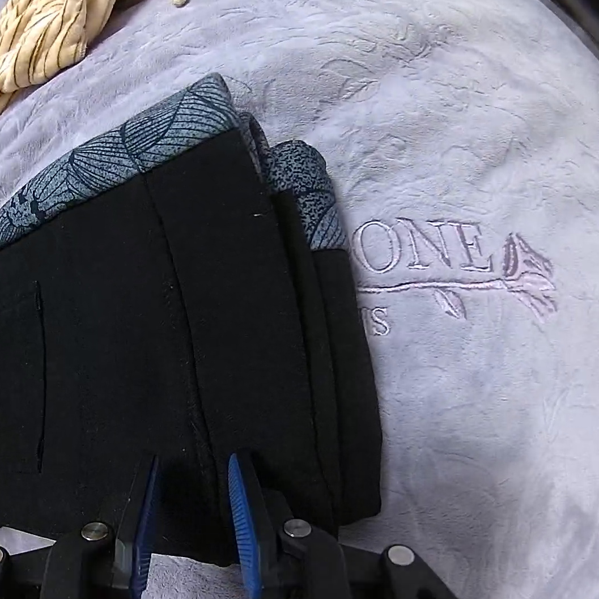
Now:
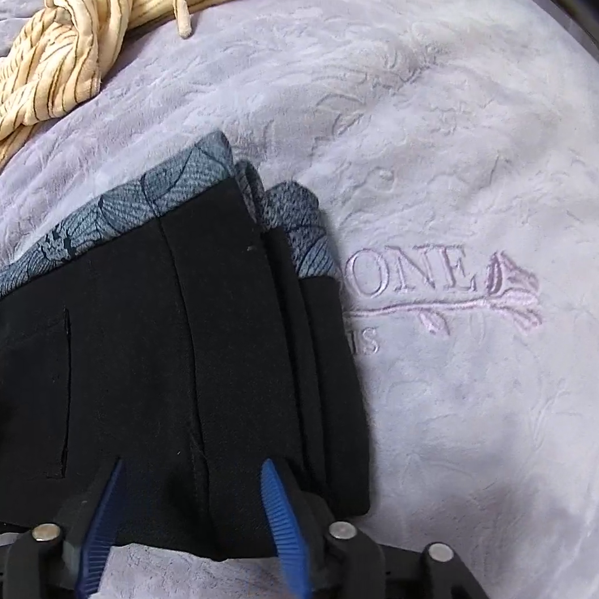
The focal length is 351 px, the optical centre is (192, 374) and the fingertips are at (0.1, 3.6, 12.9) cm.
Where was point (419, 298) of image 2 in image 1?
[433, 276]
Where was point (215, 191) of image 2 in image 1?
[214, 144]
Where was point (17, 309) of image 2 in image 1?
out of view
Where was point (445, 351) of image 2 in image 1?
[462, 334]
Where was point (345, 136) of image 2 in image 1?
[352, 102]
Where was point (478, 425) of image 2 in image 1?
[495, 417]
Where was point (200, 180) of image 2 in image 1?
[195, 131]
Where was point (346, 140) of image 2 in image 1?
[354, 105]
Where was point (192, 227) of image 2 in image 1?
[185, 186]
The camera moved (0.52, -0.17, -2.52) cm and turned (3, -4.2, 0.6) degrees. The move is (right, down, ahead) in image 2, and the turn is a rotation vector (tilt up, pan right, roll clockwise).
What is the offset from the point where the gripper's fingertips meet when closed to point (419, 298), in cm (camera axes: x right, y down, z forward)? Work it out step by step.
In image 1: (433, 276)
Lens distortion: too large to triangulate
Depth by eye ≈ 15.1 cm
Right of the camera ≈ 11.7 cm
Down from the camera ≈ -3.9 cm
From the fingertips = (right, down, depth) - fingertips = (11.7, -3.9, 15.1) - (0.1, 3.6, 12.9) = (11.6, -7.5, 2.2) cm
Between the fingers? no
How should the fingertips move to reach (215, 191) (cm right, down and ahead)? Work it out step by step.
In image 1: (214, 144)
Lens distortion: too large to triangulate
Depth by eye ≈ 14.3 cm
Right of the camera ≈ 1.0 cm
Down from the camera ≈ -8.2 cm
From the fingertips = (right, down, depth) - fingertips = (1.0, -8.2, 14.3) - (0.1, 3.6, 12.9) = (0.9, -11.8, 1.4) cm
Between the fingers? no
